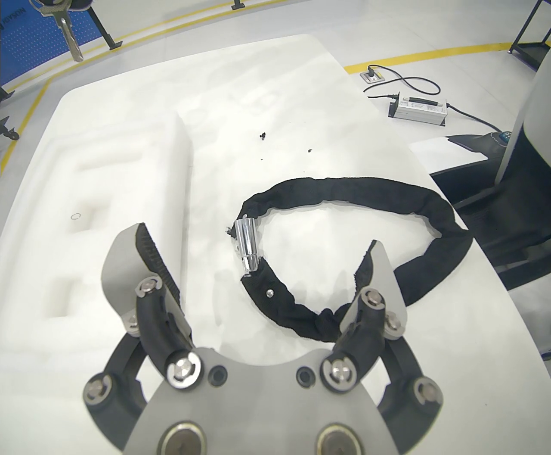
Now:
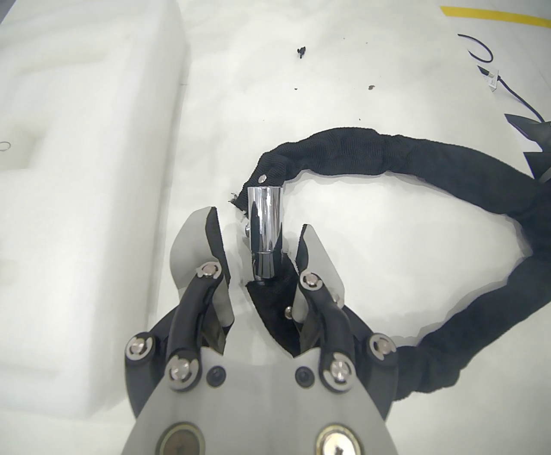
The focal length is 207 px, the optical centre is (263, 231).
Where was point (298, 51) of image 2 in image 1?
[261, 136]
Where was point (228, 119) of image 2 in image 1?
[221, 184]
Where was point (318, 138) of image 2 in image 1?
[276, 188]
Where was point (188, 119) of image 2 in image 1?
[195, 187]
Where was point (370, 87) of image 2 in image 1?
[309, 150]
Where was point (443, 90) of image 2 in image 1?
[359, 142]
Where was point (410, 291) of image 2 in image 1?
[350, 272]
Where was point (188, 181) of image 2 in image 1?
[199, 225]
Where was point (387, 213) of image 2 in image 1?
[328, 226]
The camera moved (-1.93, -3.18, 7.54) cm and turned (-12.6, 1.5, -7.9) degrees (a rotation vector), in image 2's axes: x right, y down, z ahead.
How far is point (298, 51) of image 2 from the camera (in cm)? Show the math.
Match in image 1: (261, 136)
Lens distortion: too large to triangulate
Estimated depth ≈ 18.3 cm
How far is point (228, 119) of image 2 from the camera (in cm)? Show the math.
Match in image 1: (221, 184)
Lens distortion: small
Corrected for the turn = (221, 184) rotated by (12.6, -1.5, 7.9) degrees = (222, 126)
Shift in y = 126 − 119 = 7 px, too small to triangulate
Estimated depth ≈ 16.7 cm
